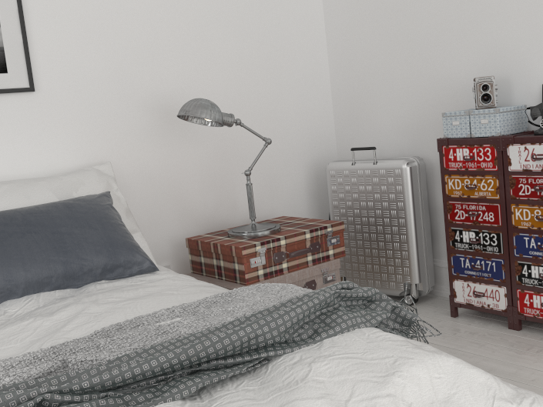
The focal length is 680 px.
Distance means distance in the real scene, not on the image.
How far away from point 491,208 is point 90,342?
207 centimetres

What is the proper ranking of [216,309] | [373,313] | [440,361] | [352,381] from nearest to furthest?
1. [352,381]
2. [440,361]
3. [373,313]
4. [216,309]

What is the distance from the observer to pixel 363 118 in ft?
13.8

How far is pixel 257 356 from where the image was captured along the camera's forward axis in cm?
174

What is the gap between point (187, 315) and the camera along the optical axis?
7.03ft

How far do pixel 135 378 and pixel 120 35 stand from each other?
7.64ft

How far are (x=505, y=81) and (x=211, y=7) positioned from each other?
1.65 meters

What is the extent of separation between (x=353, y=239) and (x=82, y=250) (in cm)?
175

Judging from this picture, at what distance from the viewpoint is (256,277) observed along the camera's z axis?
3.21 metres

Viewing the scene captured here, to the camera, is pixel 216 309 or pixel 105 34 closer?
pixel 216 309

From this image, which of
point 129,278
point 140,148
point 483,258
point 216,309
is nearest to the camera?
point 216,309

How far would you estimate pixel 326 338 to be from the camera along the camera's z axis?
1.81m

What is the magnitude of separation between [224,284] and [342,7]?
6.41 ft

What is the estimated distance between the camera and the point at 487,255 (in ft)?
10.8

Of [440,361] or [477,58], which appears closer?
[440,361]

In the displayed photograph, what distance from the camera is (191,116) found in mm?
3373

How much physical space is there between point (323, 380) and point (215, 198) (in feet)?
7.79

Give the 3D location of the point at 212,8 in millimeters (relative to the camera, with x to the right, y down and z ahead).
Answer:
(-326, -1096, 3831)

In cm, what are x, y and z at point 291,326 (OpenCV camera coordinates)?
(5, 32, 181)

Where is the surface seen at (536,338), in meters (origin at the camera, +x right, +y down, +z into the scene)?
(1.22, 0.62, 3.08)

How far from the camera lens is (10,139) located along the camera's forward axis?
127 inches

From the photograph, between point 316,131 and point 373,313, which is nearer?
point 373,313

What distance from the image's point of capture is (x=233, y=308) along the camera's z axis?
2.09m
